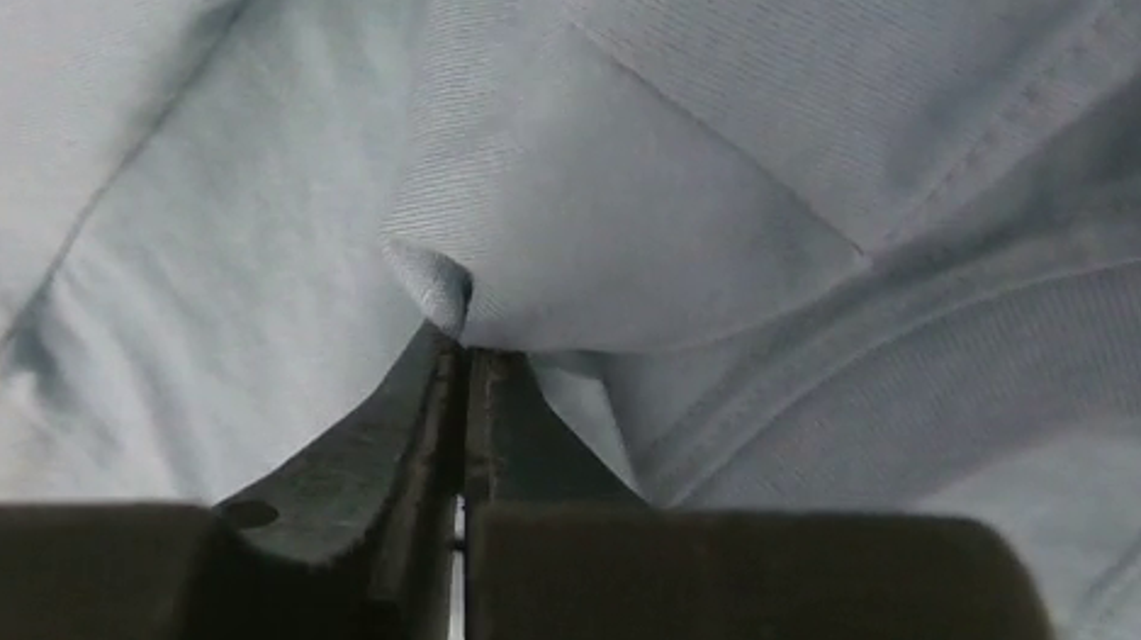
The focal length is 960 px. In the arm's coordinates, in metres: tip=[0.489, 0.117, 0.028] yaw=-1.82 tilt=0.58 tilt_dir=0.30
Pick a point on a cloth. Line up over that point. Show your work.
Cloth: at (740, 30)
Spot straight below the gripper: (486, 315)
Offset right in the image ≈ 0.038 m
Offset up in the image ≈ 0.051 m
Image right, in the arm's axes = (cos(yaw), sin(yaw)) = (cos(-1.82), sin(-1.82)) = (-0.247, -0.969)
Image up, in the arm's axes = (-sin(yaw), cos(yaw)) = (0.969, -0.247)
Move = offset right × image right + offset up × image up = 0.038 × (-0.247, -0.969) + 0.051 × (0.969, -0.247) = (0.040, -0.049) m
Target = tip + move = (0.489, 0.117) + (0.040, -0.049) = (0.529, 0.068) m
Distance to move = √(0.040² + (-0.049)²) = 0.063 m
Lined up already (within 0.02 m)? 0.063 ≥ 0.02, so no
